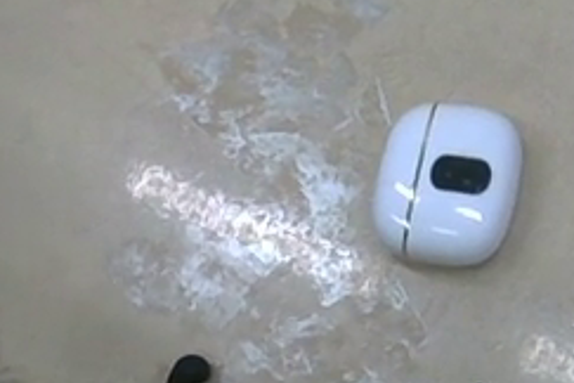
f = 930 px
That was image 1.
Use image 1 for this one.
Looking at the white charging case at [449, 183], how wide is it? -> 4 centimeters
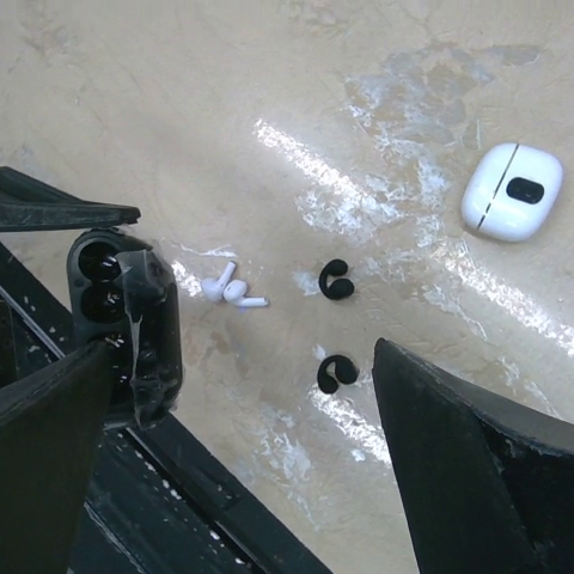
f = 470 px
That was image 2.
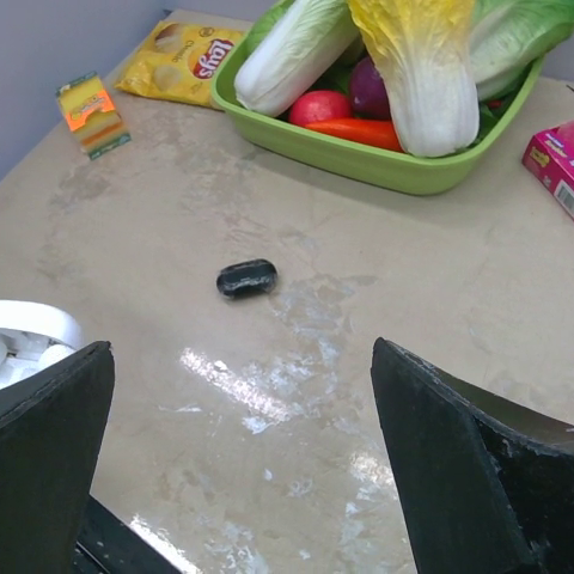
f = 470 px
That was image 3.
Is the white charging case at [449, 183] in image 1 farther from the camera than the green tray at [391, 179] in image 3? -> No
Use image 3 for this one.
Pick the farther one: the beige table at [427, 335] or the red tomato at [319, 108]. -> The red tomato
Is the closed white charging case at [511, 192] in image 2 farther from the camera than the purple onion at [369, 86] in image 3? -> No
